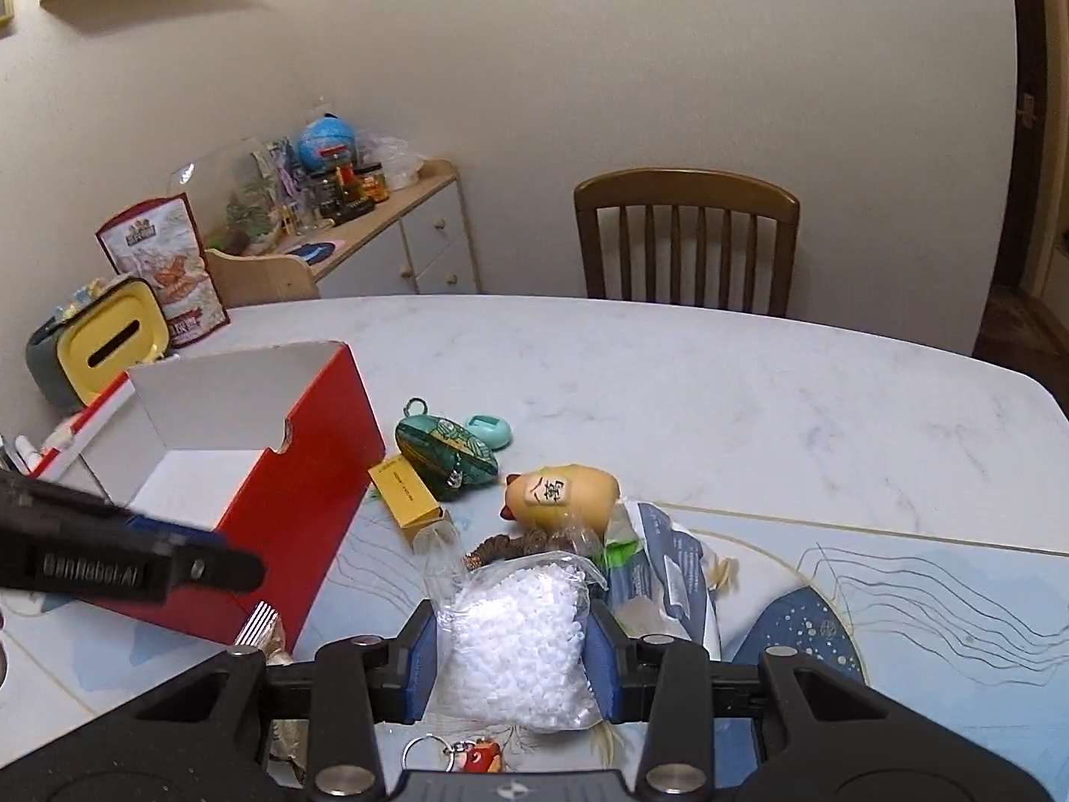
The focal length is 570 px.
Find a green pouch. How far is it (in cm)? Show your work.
Pixel: (445, 447)
Edge pixels: (402, 417), (478, 487)
Size in the image = sqrt((478 - 402)^2 + (487 - 417)^2) = 103 px
Physical size ≈ 7.6 cm
Distance from the camera = focal length * physical size / size in the image = 570 * 7.6 / 103 = 42.1 cm
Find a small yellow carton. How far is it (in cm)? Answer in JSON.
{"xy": [408, 496], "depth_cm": 38.8}
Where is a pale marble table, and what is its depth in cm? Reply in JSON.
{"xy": [743, 397], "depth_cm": 46.4}
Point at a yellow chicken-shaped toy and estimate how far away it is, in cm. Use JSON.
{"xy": [561, 493], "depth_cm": 34.8}
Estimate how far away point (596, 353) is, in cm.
54.3
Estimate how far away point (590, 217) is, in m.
1.046
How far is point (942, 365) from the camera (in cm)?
46.3
